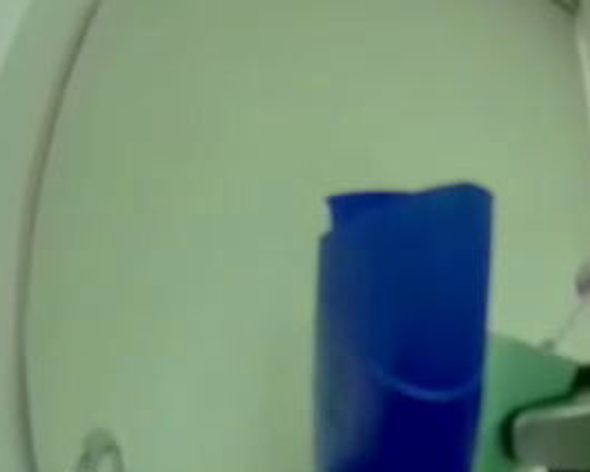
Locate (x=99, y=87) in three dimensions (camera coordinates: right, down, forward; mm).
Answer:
(-378, -294, 631)

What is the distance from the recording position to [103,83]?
0.635 metres

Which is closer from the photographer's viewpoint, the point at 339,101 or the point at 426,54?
the point at 339,101

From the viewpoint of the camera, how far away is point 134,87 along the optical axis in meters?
0.644

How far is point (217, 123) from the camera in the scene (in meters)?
0.660

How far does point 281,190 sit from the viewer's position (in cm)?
65.8

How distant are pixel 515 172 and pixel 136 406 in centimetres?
104.2

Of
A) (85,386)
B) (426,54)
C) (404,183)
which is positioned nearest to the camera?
(85,386)

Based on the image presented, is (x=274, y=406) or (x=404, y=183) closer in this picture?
(x=274, y=406)

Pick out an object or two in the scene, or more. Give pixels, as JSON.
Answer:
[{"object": "blue tube", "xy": [397, 417]}]

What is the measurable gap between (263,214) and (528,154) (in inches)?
30.86

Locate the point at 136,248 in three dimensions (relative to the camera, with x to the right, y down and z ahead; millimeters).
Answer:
(-273, 13, 581)

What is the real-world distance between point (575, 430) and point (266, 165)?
2.083 ft

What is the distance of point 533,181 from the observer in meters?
0.833

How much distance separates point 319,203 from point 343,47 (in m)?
0.393

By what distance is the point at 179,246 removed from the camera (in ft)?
1.957

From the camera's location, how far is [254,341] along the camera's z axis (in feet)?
1.916

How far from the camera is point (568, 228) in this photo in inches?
33.14
